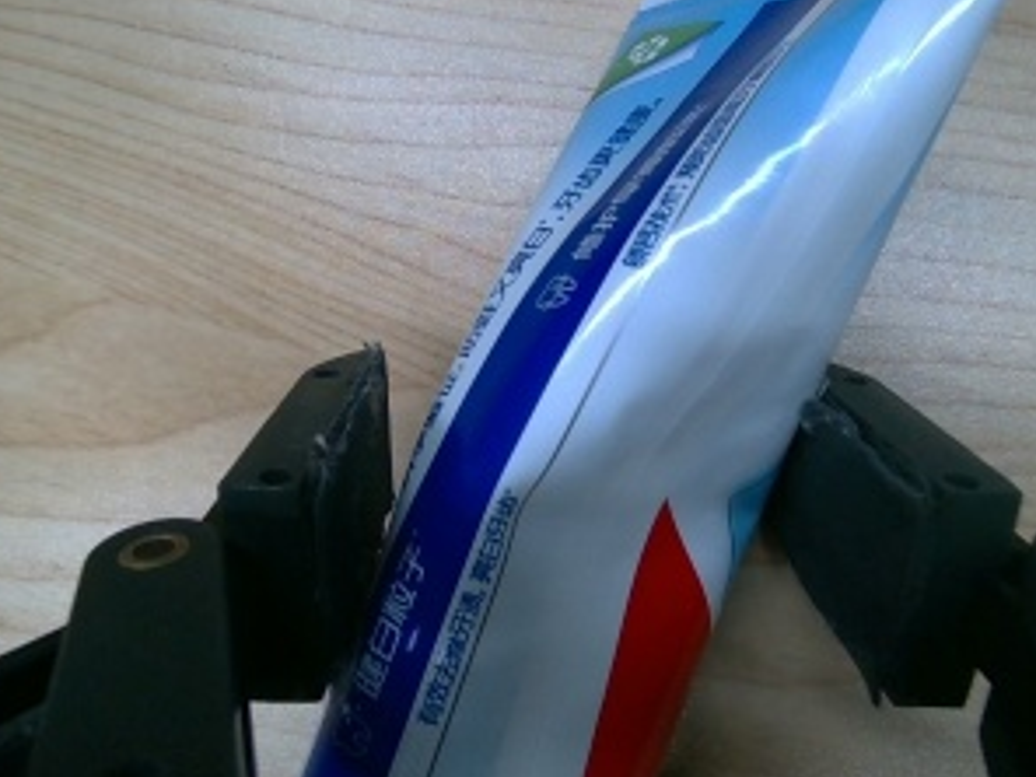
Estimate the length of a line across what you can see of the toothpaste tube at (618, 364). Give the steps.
Actual size ≈ 3.5 cm
Opposite edges: (483, 304), (786, 440)
Size in the image = sqrt((786 - 483)^2 + (440 - 304)^2) = 332 px
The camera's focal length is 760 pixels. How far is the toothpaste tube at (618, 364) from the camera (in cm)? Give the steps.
Distance from the camera = focal length * actual size / size in the image = 760 * 3.5 / 332 = 8.0 cm
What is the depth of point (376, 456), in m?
0.091
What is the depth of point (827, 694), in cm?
10.4
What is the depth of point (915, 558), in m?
0.068
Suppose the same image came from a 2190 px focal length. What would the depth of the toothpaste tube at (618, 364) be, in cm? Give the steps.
Distance from the camera = focal length * actual size / size in the image = 2190 * 3.5 / 332 = 23.1 cm
